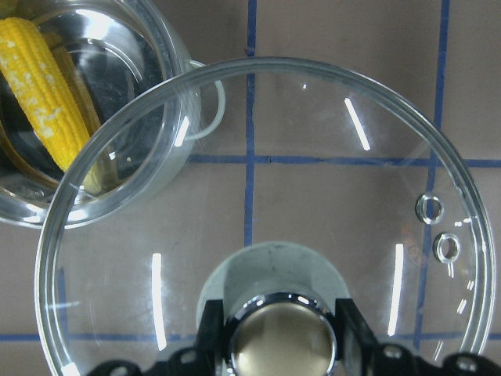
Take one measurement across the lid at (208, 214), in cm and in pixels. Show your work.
Physical size: about 22.5 cm
Endpoints: (46, 219), (482, 206)
Size in pixels = sqrt((482 - 46)^2 + (219 - 206)^2) = 436 px
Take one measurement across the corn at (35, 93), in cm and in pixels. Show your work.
Physical size: about 4.6 cm
Endpoints: (19, 102), (63, 79)
Size in pixels = sqrt((63 - 19)^2 + (102 - 79)^2) = 50 px
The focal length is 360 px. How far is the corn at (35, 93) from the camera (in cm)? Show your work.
Distance from the camera = focal length * physical size / size in pixels = 360 * 4.6 / 50 = 33.1 cm
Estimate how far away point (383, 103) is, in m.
0.191
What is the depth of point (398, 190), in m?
0.458
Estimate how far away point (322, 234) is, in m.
0.471
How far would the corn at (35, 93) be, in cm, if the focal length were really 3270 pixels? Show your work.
Distance from the camera = focal length * physical size / size in pixels = 3270 * 4.6 / 50 = 300.8 cm
